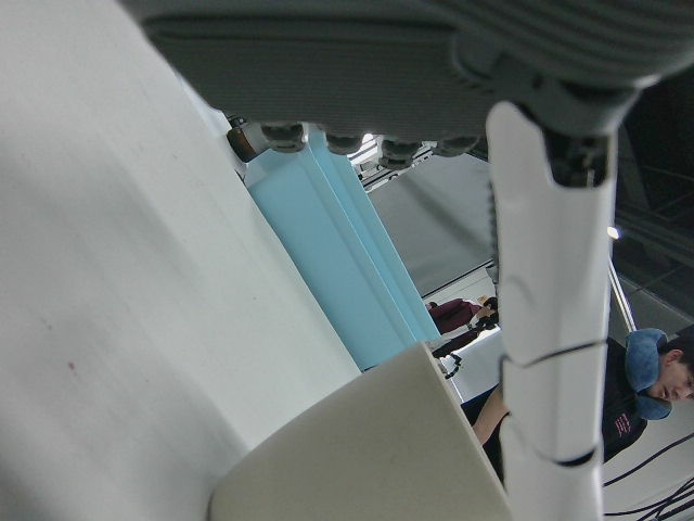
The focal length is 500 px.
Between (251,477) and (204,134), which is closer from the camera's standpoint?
(251,477)

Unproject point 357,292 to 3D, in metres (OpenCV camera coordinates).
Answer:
(0.011, 0.044, 0.648)

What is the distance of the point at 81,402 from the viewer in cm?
16.6

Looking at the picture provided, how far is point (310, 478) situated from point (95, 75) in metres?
0.29

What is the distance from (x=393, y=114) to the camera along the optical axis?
0.283ft

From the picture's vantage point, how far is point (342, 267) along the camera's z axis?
2.079 ft

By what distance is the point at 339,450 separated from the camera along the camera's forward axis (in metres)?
0.18

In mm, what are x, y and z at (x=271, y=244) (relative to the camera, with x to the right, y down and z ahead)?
(-86, -15, 557)

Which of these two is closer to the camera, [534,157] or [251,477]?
[534,157]

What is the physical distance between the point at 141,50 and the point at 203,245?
0.756ft

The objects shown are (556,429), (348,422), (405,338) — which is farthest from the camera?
(405,338)

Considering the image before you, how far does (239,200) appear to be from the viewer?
0.52 meters

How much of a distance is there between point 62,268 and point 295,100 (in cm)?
15.1

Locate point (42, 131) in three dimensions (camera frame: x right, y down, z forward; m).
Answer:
(-0.141, -0.058, 0.230)

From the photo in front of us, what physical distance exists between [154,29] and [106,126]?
0.26 meters

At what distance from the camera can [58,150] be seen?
0.767 ft

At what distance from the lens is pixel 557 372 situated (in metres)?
0.10

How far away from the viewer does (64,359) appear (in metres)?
0.17

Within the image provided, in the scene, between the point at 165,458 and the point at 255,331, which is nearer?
the point at 165,458

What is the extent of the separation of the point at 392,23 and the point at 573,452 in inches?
3.61

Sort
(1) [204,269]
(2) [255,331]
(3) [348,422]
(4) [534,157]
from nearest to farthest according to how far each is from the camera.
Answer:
(4) [534,157] < (3) [348,422] < (1) [204,269] < (2) [255,331]

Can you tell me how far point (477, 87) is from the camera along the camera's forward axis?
3.10 inches

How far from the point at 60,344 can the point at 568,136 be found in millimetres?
170
